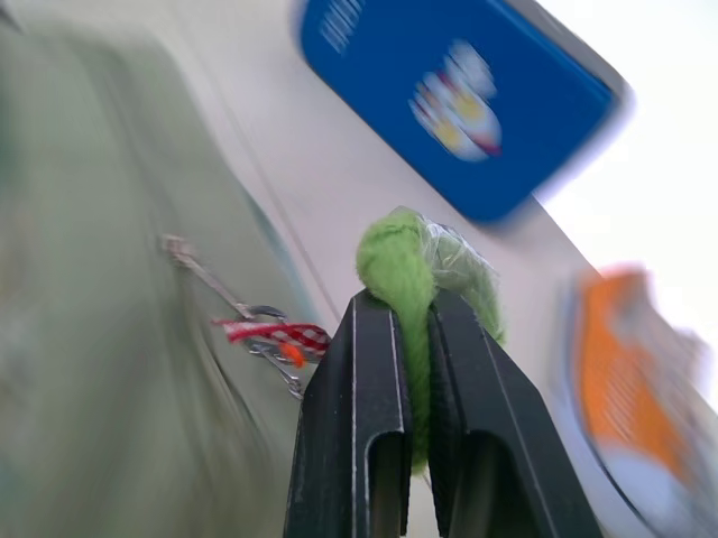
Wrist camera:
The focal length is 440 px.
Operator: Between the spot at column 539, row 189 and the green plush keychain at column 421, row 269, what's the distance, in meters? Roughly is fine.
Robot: 0.37m
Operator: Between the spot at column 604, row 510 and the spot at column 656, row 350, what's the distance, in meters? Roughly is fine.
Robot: 0.16m
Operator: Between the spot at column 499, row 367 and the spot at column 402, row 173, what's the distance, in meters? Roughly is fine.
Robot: 0.40m
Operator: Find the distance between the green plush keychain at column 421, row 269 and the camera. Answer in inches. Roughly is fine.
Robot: 3in
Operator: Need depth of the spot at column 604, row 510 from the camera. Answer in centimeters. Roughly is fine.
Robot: 32cm
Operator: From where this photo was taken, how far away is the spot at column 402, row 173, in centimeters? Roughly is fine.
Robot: 45cm
